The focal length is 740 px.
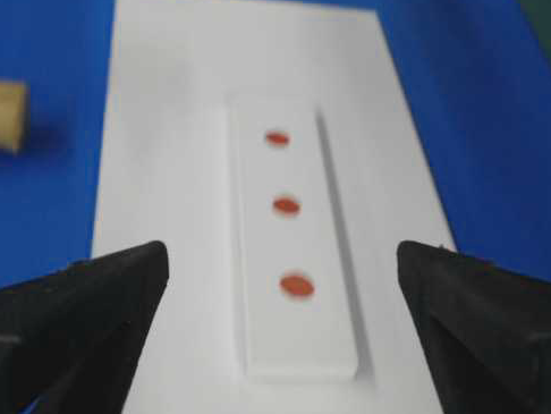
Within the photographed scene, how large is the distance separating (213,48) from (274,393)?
28.6 cm

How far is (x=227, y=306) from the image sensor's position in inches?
16.18

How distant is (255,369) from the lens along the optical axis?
0.368 meters

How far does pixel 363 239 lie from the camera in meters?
0.462

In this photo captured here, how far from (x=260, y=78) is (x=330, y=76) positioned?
0.056 m

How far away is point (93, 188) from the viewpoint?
45.6 centimetres

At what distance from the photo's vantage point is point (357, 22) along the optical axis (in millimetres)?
618

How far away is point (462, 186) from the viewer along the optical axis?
1.684 ft

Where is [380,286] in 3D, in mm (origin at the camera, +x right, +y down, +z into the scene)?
(63, 48, 441)

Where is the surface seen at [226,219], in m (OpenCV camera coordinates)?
(-0.030, 0.008, 0.454)

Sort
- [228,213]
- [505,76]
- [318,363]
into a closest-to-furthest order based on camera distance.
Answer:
[318,363], [228,213], [505,76]

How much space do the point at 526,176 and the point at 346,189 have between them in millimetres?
142

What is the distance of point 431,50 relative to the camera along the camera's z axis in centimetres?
60.9

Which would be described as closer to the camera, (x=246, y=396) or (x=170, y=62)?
(x=246, y=396)

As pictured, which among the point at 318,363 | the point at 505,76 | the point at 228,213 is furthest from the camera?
the point at 505,76

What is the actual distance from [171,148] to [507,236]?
0.756 feet

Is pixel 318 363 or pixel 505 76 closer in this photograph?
pixel 318 363

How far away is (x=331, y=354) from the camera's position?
37.9 centimetres

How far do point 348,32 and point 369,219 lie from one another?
0.656 ft

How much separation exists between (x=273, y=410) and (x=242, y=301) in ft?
0.211

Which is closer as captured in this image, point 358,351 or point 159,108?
point 358,351

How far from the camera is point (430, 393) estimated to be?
1.301 ft

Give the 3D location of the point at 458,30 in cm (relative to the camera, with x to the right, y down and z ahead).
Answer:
(15.8, -15.3, 63.4)
